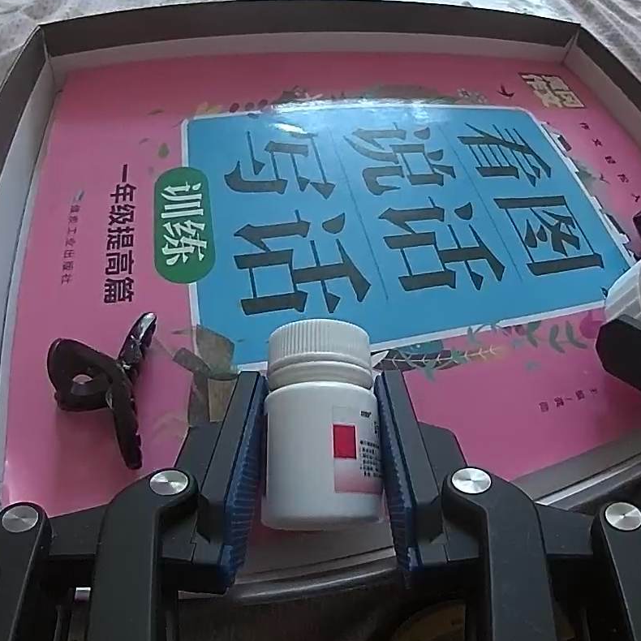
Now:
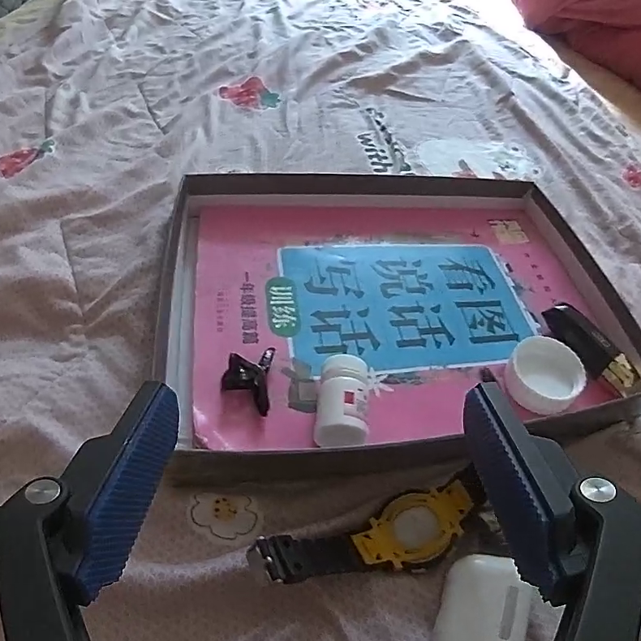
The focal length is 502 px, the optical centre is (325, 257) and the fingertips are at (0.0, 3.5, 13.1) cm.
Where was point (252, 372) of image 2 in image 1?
[103, 377]
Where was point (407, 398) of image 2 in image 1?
[435, 398]
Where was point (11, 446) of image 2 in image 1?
out of view
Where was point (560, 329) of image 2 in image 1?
out of view
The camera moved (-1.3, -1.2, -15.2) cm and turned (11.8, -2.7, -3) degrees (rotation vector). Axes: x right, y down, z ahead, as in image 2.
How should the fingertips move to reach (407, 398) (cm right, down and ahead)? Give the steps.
In image 1: (435, 398)
Lens distortion: small
Corrected for the turn = (435, 398) rotated by (-11.8, 2.7, 3) degrees = (460, 528)
Disparity in y = 528 - 398 = 130 px
Pixels from centre = 528 - 257 = 271 px
Depth = (focal length * move down - pixels from centre * move ahead) / disparity = (502 * (-1.2) - 271 * (-15.2)) / 130 = (-602.4 - (-4119.2)) / 130 = 3516.8 / 130 = 27.1 cm
Right of the camera ~ 4.6 cm
Down from the camera ~ 7.9 cm
From the fingertips = (right, down, depth) - fingertips = (4.6, 7.9, 27.1) - (0.0, 3.5, 13.1) = (4.6, 4.4, 14.0) cm
Between the fingers? no
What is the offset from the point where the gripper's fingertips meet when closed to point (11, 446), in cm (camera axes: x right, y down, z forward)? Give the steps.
In image 1: out of view, so can't triangulate
Depth by eye ~ 20.7 cm
Right of the camera ~ -16.1 cm
Down from the camera ~ 9.7 cm
From the fingertips = (right, down, depth) - fingertips = (-16.1, 9.7, 20.7) - (0.0, 3.5, 13.1) = (-16.1, 6.2, 7.6) cm
Between the fingers? no
